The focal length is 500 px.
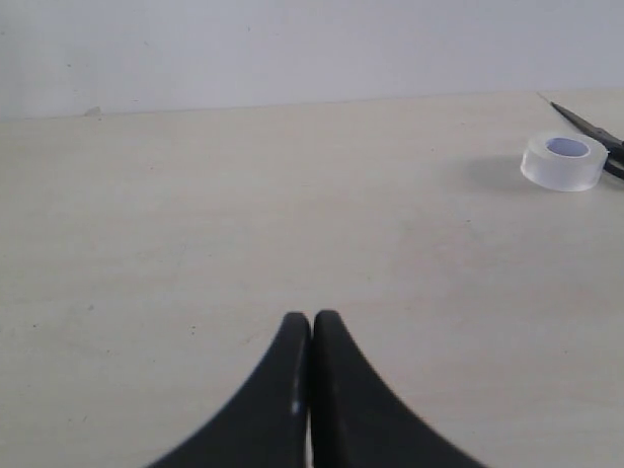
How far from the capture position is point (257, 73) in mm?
624

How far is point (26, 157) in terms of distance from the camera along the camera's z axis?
22.17 inches

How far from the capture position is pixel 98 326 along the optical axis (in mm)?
356

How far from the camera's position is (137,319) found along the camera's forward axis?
1.179 feet

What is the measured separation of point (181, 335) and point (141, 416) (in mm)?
61

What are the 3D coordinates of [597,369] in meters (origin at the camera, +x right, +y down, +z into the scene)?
(0.175, 0.083, 0.311)

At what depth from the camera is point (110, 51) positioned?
23.54 inches

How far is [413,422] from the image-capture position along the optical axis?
0.244 ft

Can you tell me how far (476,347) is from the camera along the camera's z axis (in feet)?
1.072

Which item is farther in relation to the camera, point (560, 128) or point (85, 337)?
point (560, 128)

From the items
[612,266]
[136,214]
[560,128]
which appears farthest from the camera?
[560,128]

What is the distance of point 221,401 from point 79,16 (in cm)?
48.9

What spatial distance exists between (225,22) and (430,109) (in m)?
0.272

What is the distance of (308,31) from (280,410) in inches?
23.04

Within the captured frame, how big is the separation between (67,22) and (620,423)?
0.643 metres

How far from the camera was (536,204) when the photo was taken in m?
0.453

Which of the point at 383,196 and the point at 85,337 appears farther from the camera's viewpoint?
the point at 383,196

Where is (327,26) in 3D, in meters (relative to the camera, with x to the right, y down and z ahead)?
(0.019, -0.249, 0.592)

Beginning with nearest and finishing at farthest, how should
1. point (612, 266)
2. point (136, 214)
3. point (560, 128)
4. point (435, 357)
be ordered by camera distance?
point (435, 357)
point (612, 266)
point (136, 214)
point (560, 128)

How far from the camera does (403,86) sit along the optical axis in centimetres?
64.6

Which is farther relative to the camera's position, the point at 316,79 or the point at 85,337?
the point at 316,79

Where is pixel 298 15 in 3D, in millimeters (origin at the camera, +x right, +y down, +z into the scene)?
(-16, -258, 583)

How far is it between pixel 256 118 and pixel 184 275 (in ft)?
0.967
